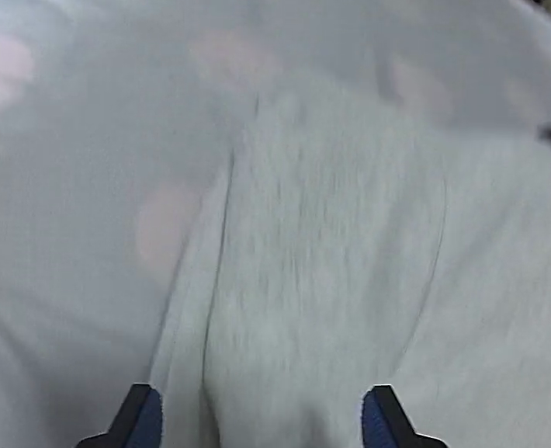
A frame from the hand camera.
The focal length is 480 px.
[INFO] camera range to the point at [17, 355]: 195 mm
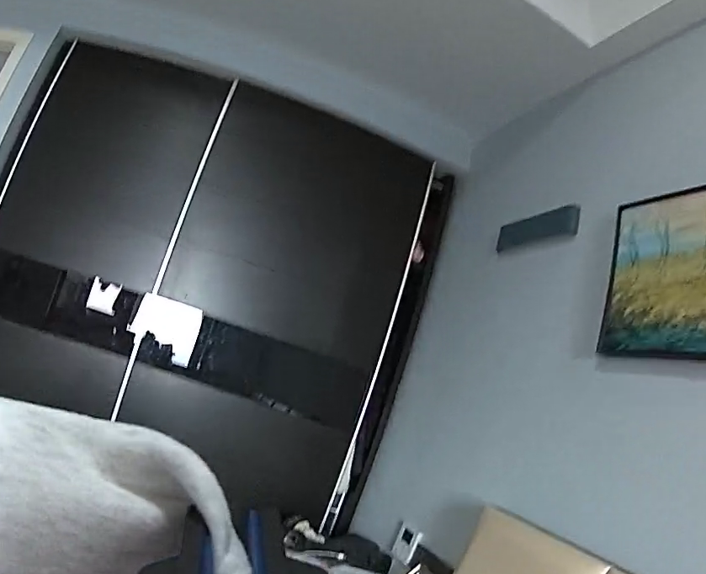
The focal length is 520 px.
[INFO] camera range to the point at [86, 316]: 1693 mm
